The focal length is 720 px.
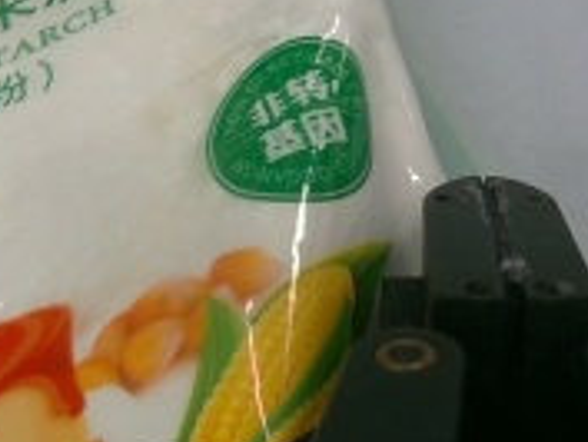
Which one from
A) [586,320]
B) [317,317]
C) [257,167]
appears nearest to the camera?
[586,320]

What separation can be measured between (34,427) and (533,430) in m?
0.082

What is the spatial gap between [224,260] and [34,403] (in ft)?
0.123

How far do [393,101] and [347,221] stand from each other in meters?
0.030

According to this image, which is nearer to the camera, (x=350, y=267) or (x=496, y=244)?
(x=496, y=244)

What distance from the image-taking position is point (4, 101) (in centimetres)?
17.3

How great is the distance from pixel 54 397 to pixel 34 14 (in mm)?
94

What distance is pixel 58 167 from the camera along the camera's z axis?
0.524ft

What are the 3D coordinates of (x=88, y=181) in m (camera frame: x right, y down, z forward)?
(-0.040, -0.008, 0.155)

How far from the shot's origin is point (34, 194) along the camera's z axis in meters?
0.158

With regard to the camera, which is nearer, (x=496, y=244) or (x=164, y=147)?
(x=496, y=244)

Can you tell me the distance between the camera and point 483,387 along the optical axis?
79 millimetres

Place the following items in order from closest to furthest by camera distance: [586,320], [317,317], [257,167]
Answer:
[586,320] → [317,317] → [257,167]

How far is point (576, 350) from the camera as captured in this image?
0.074 m

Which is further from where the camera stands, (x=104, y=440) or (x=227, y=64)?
(x=227, y=64)

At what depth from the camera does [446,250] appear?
0.288 ft

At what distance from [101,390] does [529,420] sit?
77mm

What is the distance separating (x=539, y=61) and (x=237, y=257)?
0.222 feet

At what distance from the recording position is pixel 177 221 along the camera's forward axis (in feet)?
0.467

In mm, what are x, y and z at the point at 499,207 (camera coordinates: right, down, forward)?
(29, -2, 99)

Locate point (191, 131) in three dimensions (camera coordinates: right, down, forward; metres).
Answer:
(-0.020, -0.018, 0.152)

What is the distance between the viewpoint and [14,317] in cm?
14.2

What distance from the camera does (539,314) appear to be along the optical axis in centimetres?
7.4
